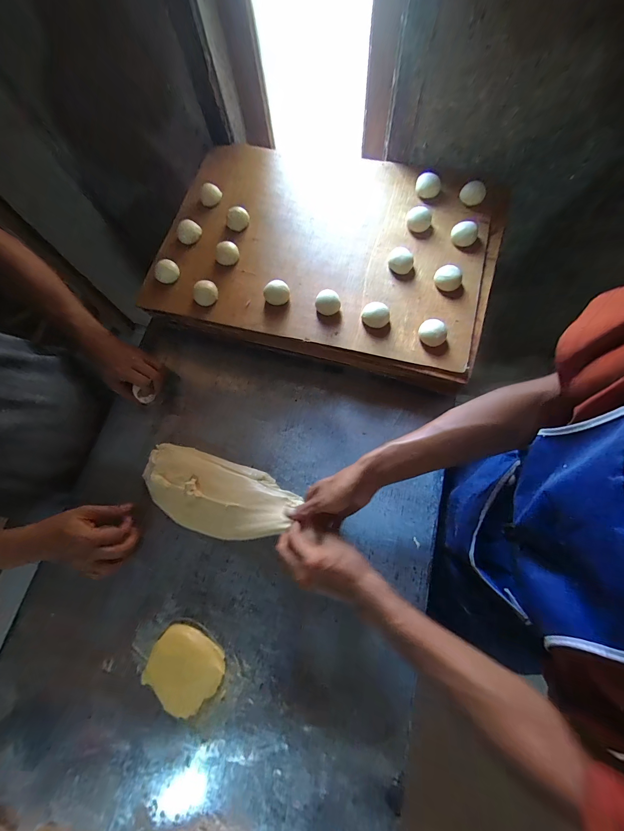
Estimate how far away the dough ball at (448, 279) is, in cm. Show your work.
Opposite edges: (448, 264), (448, 295)
Actual size ≈ 5.2 cm
Apparent size = 295 − 264 = 31 px
Focal length ≈ 310 px
Depth = focal length × actual size ÷ apparent size = 310 × 5.2 ÷ 31 = 52.0 cm
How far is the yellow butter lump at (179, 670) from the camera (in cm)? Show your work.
Opposite edges: (218, 644), (163, 709)
Actual size ≈ 12.6 cm
Apparent size = √((218 − 163)² + (709 − 644)²) = 85 px
Depth = focal length × actual size ÷ apparent size = 310 × 12.6 ÷ 85 = 46.0 cm
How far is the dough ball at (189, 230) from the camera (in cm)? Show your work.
Opposite edges: (189, 218), (189, 246)
Actual size ≈ 5.3 cm
Apparent size = 246 − 218 = 28 px
Depth = focal length × actual size ÷ apparent size = 310 × 5.3 ÷ 28 = 58.7 cm
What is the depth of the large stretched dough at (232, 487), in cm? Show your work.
Opposite edges: (142, 474), (290, 523)
Actual size ≈ 26.1 cm
Apparent size = √((290 − 142)² + (523 − 474)²) = 156 px
Depth = focal length × actual size ÷ apparent size = 310 × 26.1 ÷ 156 = 51.9 cm
